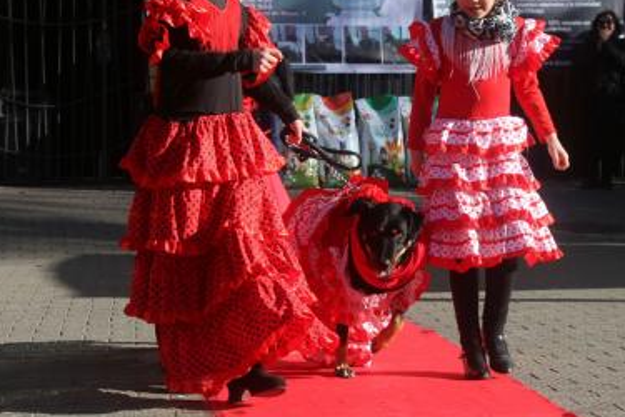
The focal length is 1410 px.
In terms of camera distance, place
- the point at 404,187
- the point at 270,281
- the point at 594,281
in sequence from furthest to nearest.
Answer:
the point at 404,187
the point at 594,281
the point at 270,281

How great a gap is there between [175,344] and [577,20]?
11.4m

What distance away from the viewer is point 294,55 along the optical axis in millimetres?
15436

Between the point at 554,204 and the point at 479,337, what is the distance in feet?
27.7

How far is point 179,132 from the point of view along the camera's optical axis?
18.3 feet

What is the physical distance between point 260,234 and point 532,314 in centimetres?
270

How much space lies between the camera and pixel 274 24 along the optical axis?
15350mm

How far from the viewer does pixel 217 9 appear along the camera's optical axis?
5636mm

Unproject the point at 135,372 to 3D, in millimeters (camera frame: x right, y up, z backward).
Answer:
(-769, -715, -6219)

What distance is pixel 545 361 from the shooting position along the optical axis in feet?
21.2

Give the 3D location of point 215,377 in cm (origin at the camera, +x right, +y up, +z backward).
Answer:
(-37, -65, -545)

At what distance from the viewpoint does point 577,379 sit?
6037 mm

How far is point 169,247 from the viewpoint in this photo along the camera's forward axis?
546 cm

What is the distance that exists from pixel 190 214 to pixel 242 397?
0.74 metres

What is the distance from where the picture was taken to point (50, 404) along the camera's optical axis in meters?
5.58

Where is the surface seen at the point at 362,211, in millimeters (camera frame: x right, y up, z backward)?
(205, -10, -5789)

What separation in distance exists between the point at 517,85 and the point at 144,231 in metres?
1.80

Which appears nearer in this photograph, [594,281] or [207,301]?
[207,301]

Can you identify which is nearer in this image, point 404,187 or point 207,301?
point 207,301

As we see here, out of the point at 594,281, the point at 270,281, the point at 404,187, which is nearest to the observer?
the point at 270,281

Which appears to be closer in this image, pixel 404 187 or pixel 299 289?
pixel 299 289

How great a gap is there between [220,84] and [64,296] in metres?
3.35

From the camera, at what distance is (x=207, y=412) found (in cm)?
544
